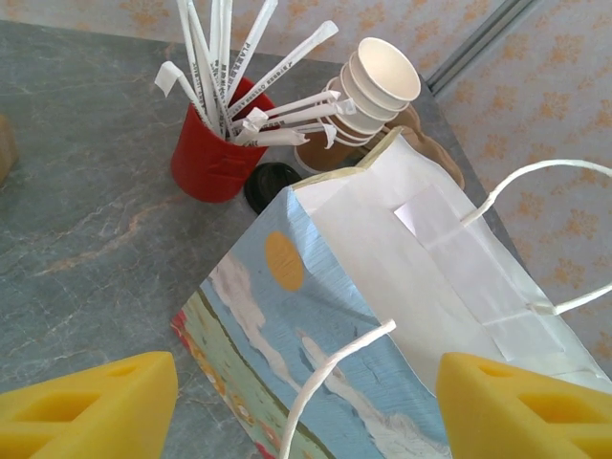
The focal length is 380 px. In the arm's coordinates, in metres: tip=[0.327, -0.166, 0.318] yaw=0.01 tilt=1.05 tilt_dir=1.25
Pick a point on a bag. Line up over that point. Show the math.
Bag: at (328, 265)
Going straight down, the gripper lands at: (140, 420)
Gap right in the image ≈ 0.033 m
Gap up in the image ≈ 0.051 m
Image right, in the arm's axes = (cos(yaw), sin(yaw)) = (cos(0.01), sin(0.01)) = (1.000, 0.010)
Image up, in the arm's axes = (-sin(yaw), cos(yaw)) = (-0.010, 1.000)
Move = gap right × image right + gap up × image up = 0.033 × (1.000, 0.010) + 0.051 × (-0.010, 1.000) = (0.032, 0.051) m
New position = tip + move = (0.327, -0.166) + (0.032, 0.051) = (0.359, -0.115) m
Length of the move = √(0.032² + 0.051²) = 0.060 m
Already lined up (within 0.02 m)? 0.060 ≥ 0.02, so no
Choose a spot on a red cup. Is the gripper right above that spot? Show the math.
Red cup: at (211, 167)
Going straight down, the gripper lands at: (140, 420)
Gap right in the image ≈ 0.014 m
Gap up in the image ≈ 0.230 m
Image right, in the arm's axes = (cos(yaw), sin(yaw)) = (cos(0.01), sin(0.01)) = (1.000, 0.010)
Image up, in the arm's axes = (-sin(yaw), cos(yaw)) = (-0.010, 1.000)
Move = gap right × image right + gap up × image up = 0.014 × (1.000, 0.010) + 0.230 × (-0.010, 1.000) = (0.012, 0.230) m
New position = tip + move = (0.327, -0.166) + (0.012, 0.230) = (0.339, 0.064) m
Length of the move = √(0.012² + 0.230²) = 0.230 m
Lined up (within 0.02 m)? 0.230 ≥ 0.02, so no
